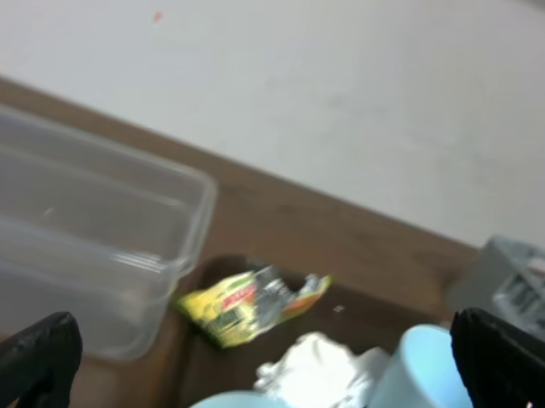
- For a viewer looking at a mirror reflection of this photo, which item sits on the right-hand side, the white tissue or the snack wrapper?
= the snack wrapper
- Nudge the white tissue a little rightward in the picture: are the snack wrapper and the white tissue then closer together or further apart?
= further apart
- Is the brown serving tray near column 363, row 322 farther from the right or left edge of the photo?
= left
